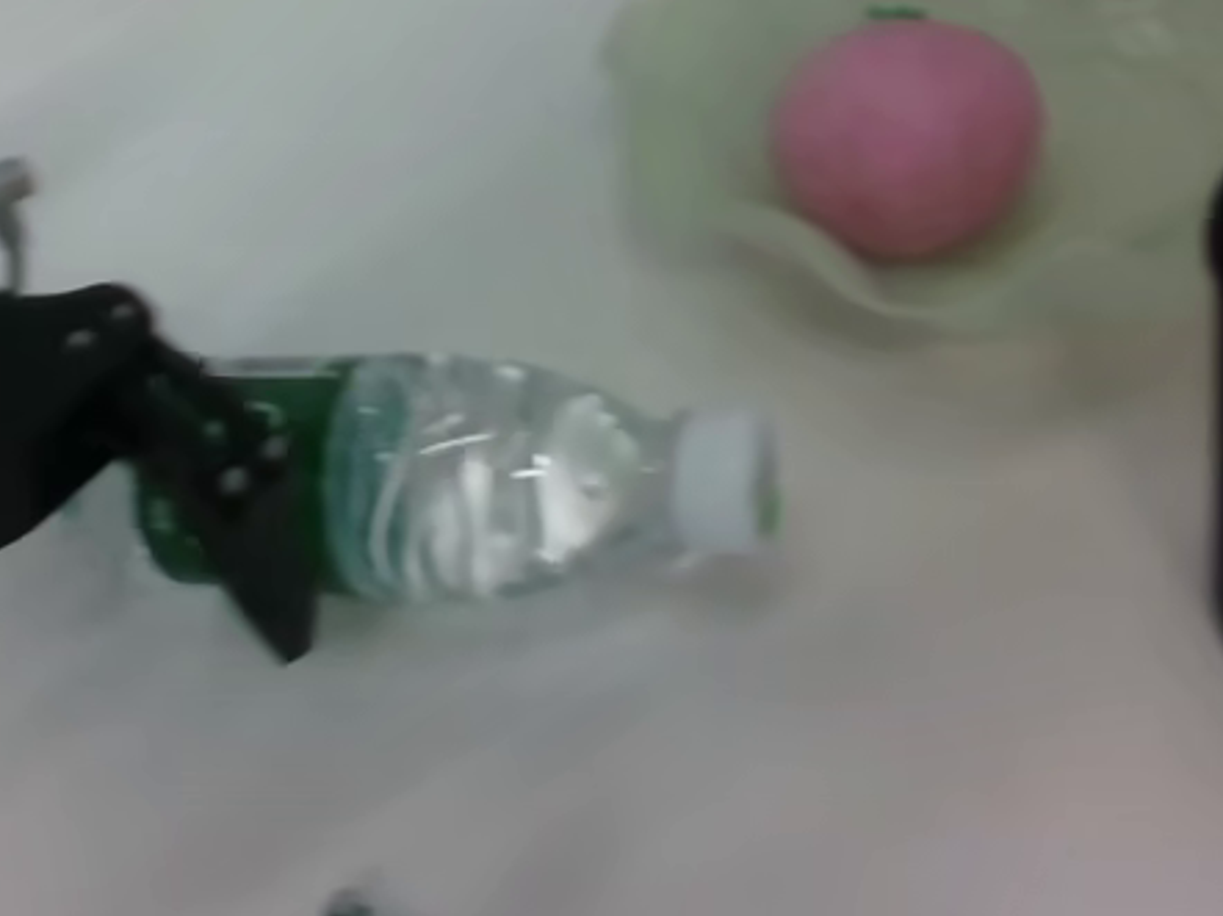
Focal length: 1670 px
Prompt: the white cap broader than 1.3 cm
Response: Yes

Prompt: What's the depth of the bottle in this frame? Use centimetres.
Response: Roughly 38 cm

